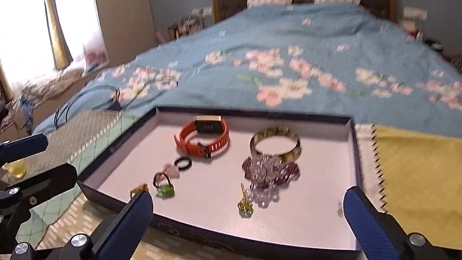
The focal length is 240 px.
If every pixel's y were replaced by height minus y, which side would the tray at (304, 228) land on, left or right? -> right
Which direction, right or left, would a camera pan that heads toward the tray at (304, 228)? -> right
